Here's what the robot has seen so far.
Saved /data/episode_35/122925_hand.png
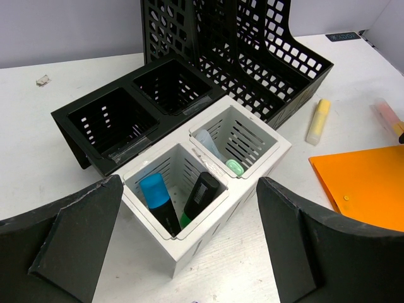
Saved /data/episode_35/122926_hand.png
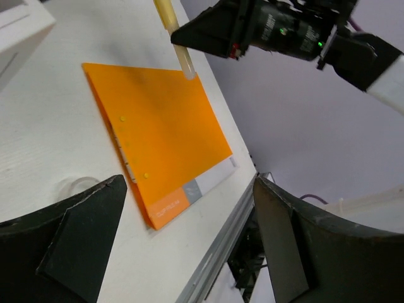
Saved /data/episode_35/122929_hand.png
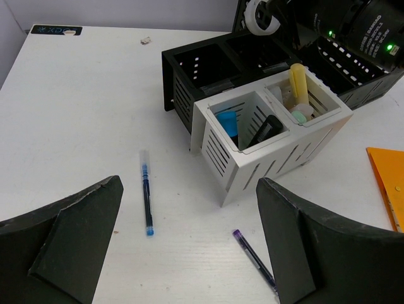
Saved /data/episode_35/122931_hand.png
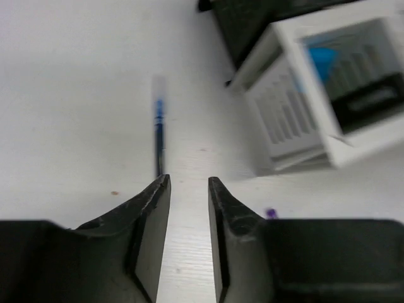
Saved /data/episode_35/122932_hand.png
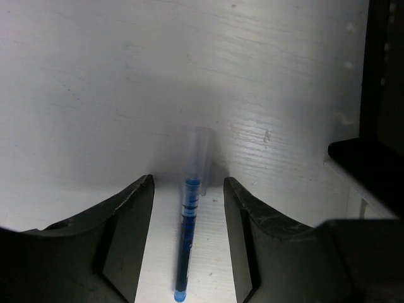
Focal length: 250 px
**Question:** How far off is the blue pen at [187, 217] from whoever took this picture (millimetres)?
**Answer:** 157 mm

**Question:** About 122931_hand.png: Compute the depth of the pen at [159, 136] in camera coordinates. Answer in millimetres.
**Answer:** 282 mm

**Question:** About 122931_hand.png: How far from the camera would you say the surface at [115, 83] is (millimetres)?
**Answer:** 286 mm

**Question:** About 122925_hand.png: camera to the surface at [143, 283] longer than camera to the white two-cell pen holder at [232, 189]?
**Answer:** Yes

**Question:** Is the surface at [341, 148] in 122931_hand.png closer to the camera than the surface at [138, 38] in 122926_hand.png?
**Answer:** Yes

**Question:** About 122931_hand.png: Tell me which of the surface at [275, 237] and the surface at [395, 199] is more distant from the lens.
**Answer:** The surface at [395, 199]

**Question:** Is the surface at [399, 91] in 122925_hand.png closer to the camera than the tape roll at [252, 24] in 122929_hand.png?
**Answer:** No

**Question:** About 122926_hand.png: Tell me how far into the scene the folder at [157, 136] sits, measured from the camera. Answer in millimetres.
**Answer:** 404 mm

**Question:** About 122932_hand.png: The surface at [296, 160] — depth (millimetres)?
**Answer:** 148 mm

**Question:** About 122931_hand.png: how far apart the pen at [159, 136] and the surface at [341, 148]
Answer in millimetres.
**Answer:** 183 mm

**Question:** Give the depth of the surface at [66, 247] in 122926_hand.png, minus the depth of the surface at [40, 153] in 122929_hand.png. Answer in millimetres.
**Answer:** -323 mm

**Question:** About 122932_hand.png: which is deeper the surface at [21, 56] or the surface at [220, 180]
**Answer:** The surface at [220, 180]

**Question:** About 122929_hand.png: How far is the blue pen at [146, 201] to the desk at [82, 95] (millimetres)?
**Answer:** 260 mm

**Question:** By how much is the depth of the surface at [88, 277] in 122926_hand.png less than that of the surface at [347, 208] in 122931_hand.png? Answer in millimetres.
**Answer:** 201 mm

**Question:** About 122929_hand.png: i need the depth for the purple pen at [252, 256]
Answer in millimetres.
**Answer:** 345 mm

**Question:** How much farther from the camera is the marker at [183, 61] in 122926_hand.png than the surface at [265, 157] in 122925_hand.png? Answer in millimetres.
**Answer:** 60 mm

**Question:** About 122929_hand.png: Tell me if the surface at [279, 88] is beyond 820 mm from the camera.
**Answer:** No

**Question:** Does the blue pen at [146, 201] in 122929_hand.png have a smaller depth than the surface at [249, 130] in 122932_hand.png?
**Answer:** No

